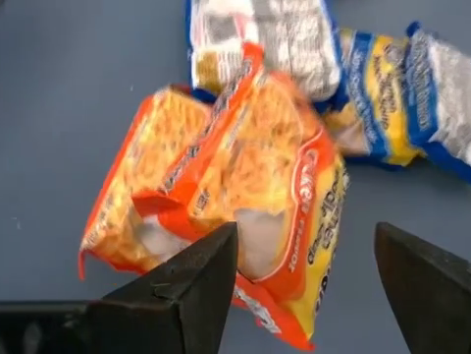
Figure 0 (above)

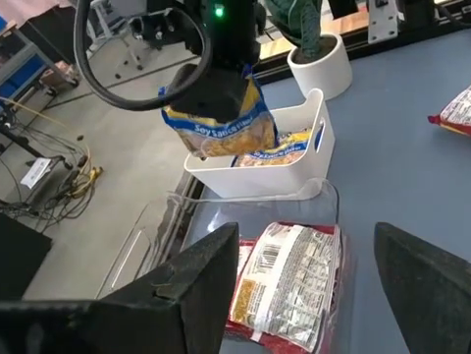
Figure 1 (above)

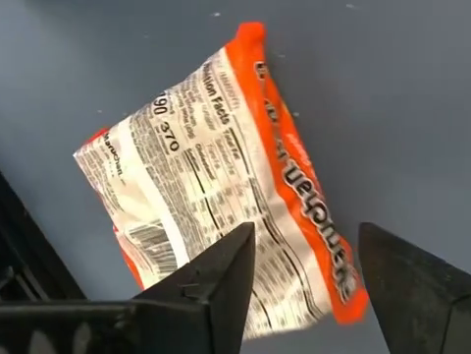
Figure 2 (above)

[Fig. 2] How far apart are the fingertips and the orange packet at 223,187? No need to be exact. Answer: 37 millimeters
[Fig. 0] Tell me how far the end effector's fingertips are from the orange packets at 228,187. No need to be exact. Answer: 39 millimeters
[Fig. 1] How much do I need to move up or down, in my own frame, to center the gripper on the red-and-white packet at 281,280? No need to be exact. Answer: Down 134 millimeters
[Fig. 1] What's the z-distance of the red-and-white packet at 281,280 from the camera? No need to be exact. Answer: 297 millimeters
